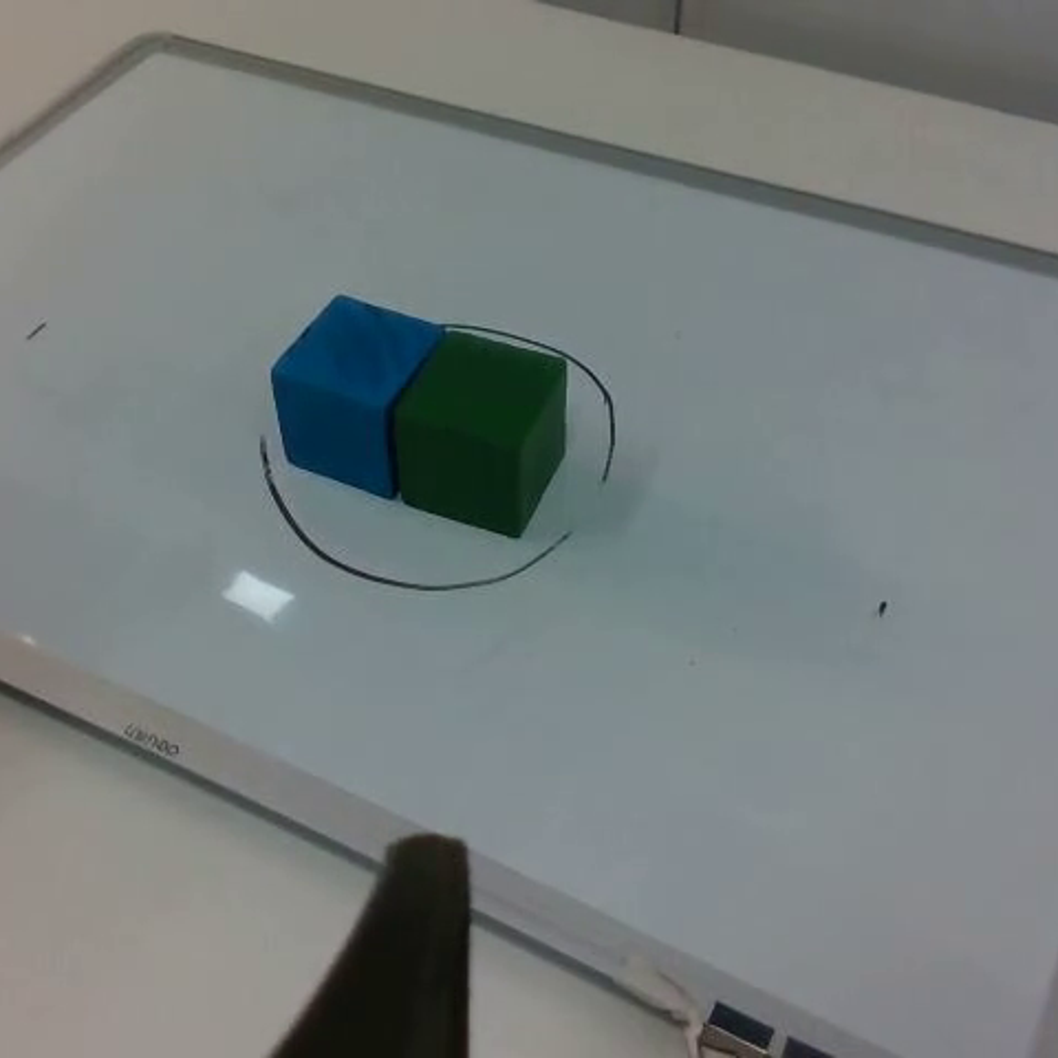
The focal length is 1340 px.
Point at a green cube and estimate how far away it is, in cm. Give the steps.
Pixel: (477, 419)
Endpoints: (453, 519), (504, 344)
Size in pixels = √((504 - 453)² + (519 - 344)²) = 182 px
Real size ≈ 6.7 cm
Depth = focal length · real size / size in pixels = 1340 · 6.7 / 182 = 49.3 cm
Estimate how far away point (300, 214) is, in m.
0.642
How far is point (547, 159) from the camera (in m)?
0.657
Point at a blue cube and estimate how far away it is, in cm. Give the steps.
Pixel: (340, 380)
Endpoints: (321, 473), (371, 304)
Size in pixels = √((371 - 321)² + (473 - 304)²) = 176 px
Real size ≈ 6.7 cm
Depth = focal length · real size / size in pixels = 1340 · 6.7 / 176 = 51.0 cm
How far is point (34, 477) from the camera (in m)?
0.538
